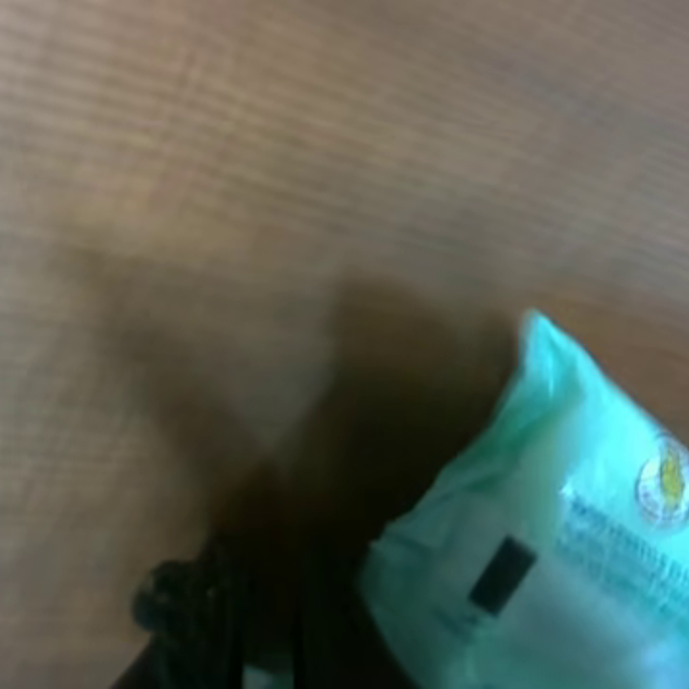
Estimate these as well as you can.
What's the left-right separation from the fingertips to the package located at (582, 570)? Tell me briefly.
Estimate: 4.7 centimetres right.
